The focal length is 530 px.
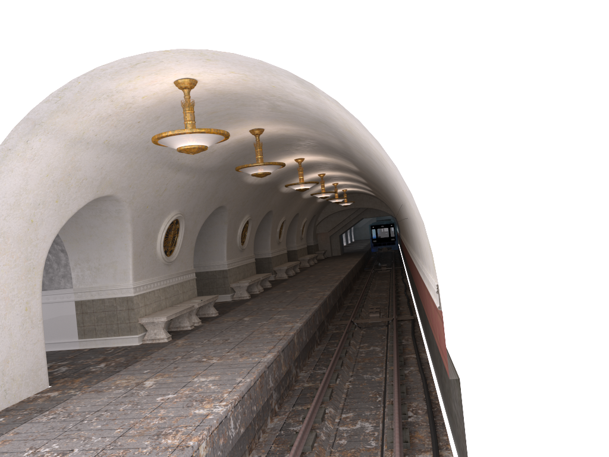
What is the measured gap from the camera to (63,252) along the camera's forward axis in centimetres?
1060

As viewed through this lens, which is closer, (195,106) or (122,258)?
(195,106)

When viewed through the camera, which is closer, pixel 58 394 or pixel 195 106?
pixel 58 394

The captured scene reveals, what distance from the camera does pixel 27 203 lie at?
23.3 ft

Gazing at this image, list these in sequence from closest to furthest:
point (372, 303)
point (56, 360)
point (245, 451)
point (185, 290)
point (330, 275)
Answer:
point (245, 451), point (56, 360), point (185, 290), point (372, 303), point (330, 275)

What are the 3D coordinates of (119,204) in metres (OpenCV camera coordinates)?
(-3.38, -0.44, 9.61)

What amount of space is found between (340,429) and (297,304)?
5.98m

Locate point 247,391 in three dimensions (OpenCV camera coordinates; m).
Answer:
(-0.74, 2.09, 6.78)

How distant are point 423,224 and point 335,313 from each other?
12497 millimetres

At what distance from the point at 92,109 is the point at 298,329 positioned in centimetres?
574

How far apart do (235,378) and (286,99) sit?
3.93 meters

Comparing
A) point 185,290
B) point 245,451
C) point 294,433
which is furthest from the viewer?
point 185,290

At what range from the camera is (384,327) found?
15.5 meters

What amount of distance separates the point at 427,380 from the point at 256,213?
10.6 meters

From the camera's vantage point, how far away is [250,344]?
30.8ft

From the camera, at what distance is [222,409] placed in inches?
234

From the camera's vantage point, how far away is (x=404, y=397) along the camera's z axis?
8.77 m

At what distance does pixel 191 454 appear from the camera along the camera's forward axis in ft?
16.1

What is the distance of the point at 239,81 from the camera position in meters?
6.90

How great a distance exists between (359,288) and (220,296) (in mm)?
9733

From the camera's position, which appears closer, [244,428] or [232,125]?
[244,428]

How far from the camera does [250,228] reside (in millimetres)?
18449

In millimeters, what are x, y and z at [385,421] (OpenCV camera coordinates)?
(1204, 2883, 7880)
